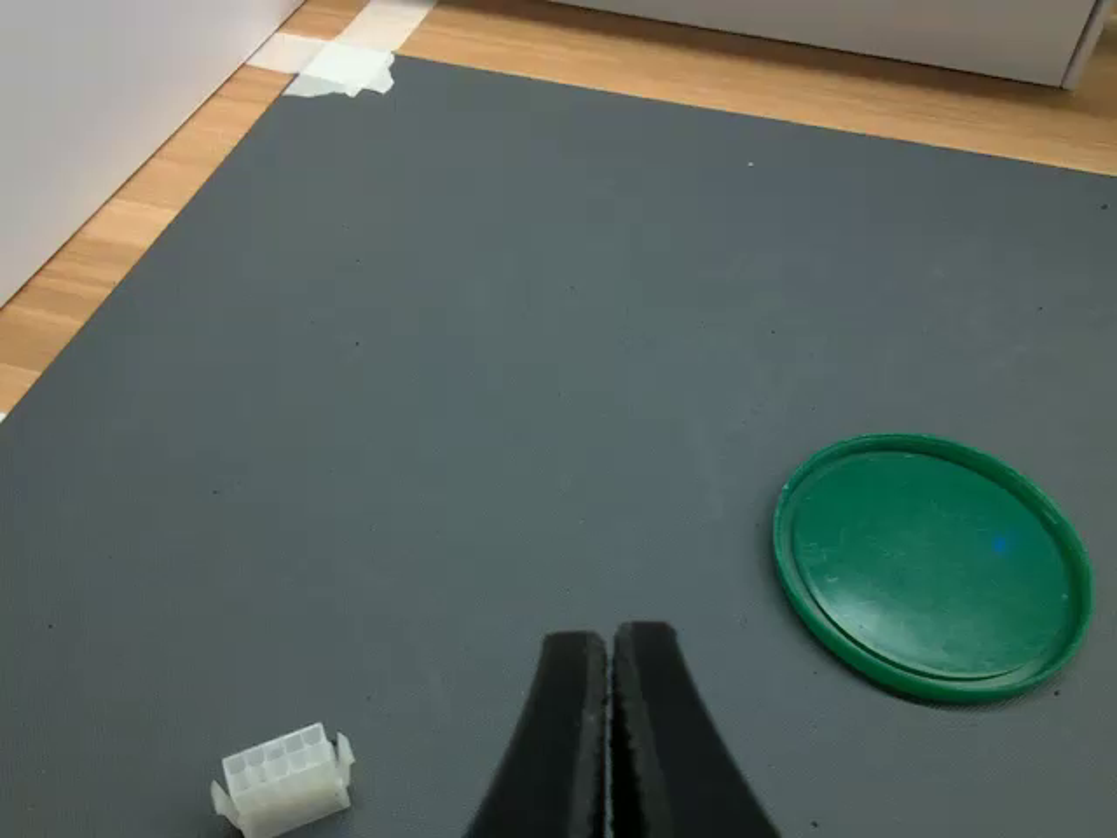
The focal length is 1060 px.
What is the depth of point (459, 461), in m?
0.329
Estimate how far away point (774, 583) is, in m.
0.298
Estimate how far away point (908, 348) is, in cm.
36.3
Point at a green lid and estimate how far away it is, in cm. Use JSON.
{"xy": [931, 564], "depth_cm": 29.8}
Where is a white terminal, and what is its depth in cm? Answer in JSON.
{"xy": [285, 781], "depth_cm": 23.9}
